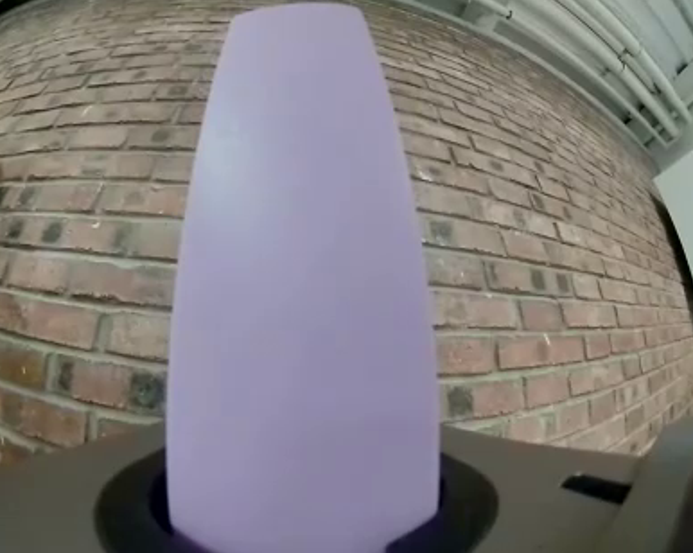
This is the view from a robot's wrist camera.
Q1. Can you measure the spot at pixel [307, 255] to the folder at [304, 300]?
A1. Going straight from the spot at pixel [307, 255] to the folder at [304, 300] covers 1.2 centimetres.

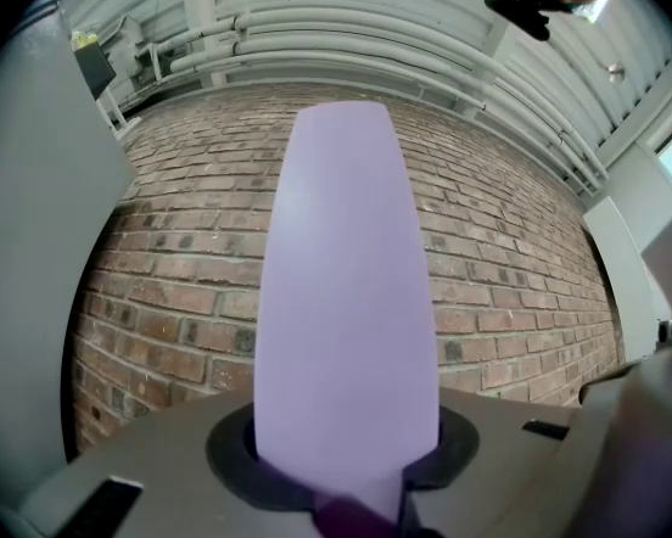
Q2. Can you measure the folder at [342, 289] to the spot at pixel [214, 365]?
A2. Going straight from the folder at [342, 289] to the spot at pixel [214, 365] covers 30.6 centimetres.

